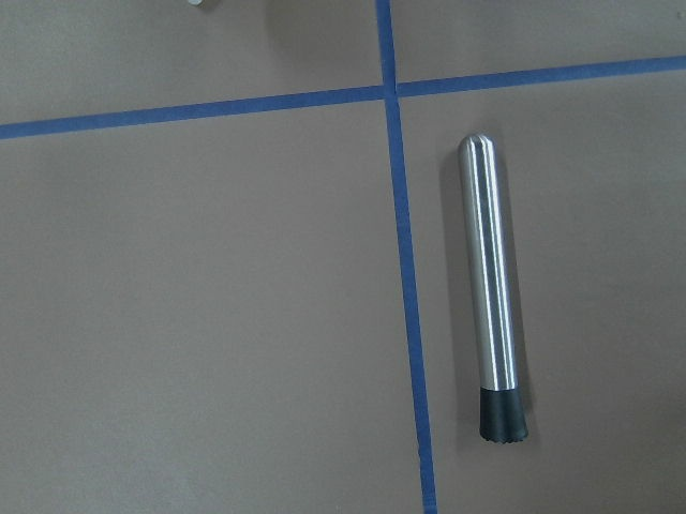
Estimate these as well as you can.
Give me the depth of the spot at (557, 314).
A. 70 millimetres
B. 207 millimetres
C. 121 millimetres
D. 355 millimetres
D

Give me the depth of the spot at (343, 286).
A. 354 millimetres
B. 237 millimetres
A

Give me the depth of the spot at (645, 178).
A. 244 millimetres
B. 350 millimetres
B

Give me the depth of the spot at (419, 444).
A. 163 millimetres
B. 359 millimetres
B

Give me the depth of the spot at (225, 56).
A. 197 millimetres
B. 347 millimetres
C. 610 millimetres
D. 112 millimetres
B

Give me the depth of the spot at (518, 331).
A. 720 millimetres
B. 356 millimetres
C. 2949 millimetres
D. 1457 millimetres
B

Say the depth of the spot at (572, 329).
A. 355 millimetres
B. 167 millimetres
A

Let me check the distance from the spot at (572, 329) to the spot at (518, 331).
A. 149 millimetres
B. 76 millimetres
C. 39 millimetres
C

